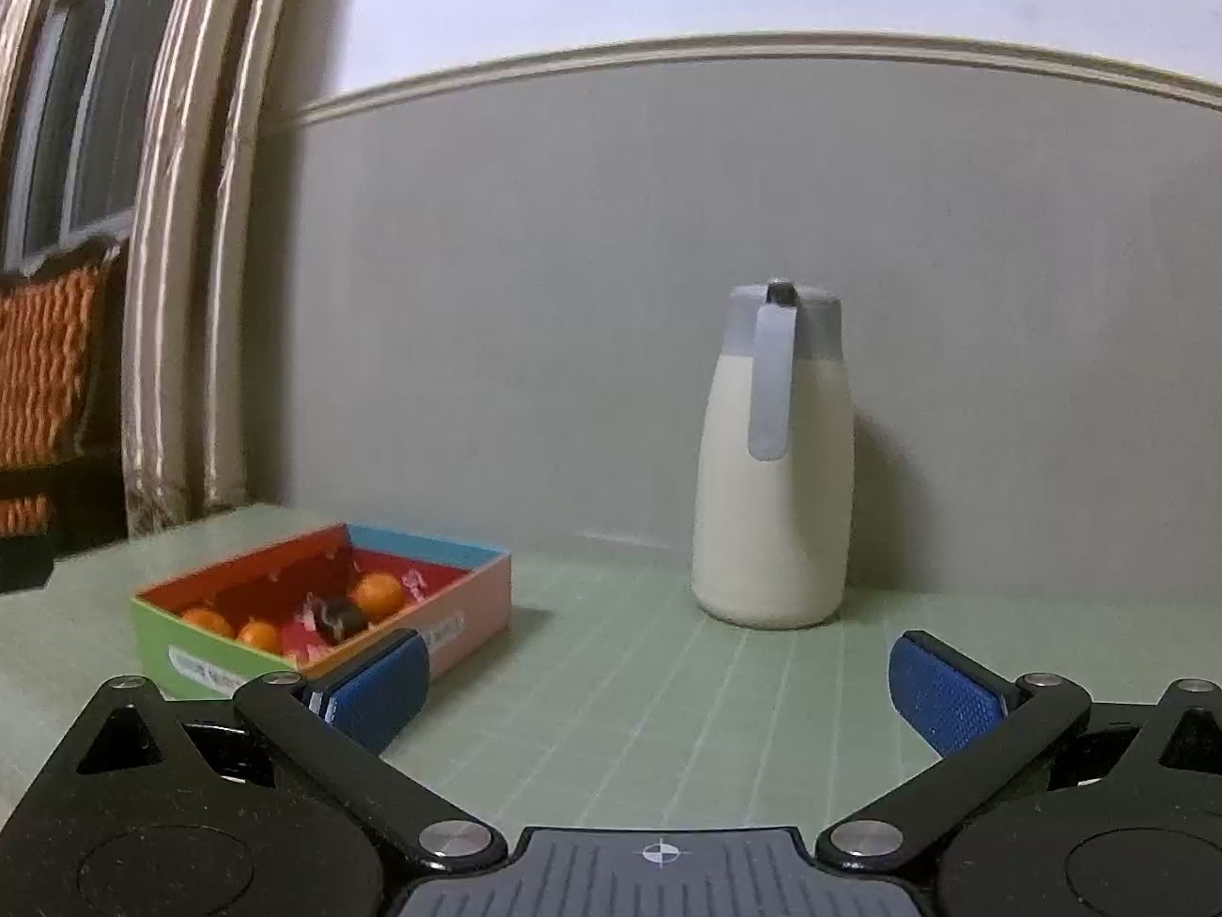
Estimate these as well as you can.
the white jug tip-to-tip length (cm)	26
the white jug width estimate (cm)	12
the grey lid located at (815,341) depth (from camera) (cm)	52
